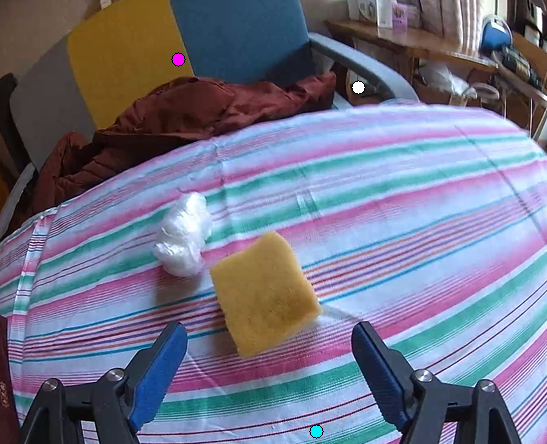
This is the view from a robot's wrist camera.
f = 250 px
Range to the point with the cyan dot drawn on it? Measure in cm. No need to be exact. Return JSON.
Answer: {"answer_cm": 11}
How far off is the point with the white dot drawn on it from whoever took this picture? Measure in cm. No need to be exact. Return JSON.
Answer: {"answer_cm": 106}
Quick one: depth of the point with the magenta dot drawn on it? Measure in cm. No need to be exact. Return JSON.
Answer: {"answer_cm": 61}
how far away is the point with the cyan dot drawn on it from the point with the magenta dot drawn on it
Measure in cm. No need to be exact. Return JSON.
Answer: {"answer_cm": 86}
